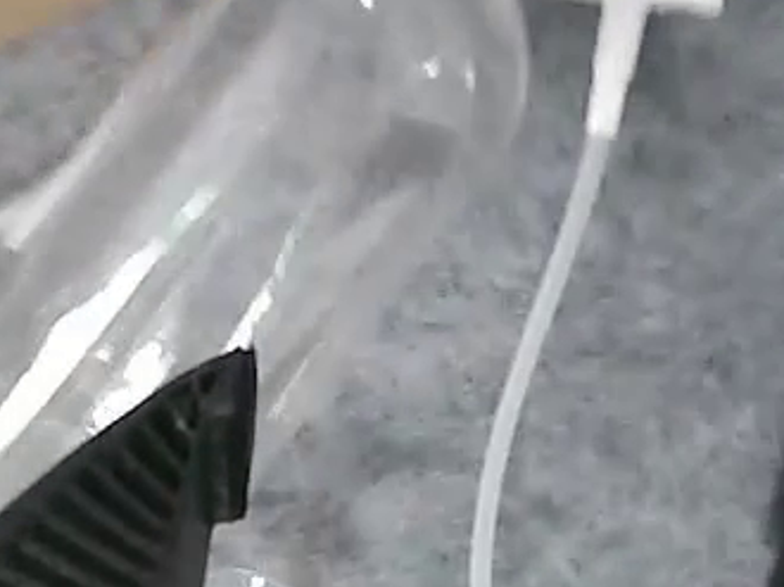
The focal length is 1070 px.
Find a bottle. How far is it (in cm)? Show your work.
Location: (264, 181)
Endpoints: (115, 106), (383, 300)
Size in pixels = √((383 - 115)² + (300 - 106)²) = 331 px
Actual size ≈ 5.0 cm
Depth = focal length × actual size / size in pixels = 1070 × 5.0 / 331 = 16.2 cm
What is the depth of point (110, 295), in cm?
16.7
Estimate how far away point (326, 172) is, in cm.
16.0
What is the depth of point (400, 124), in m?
0.16
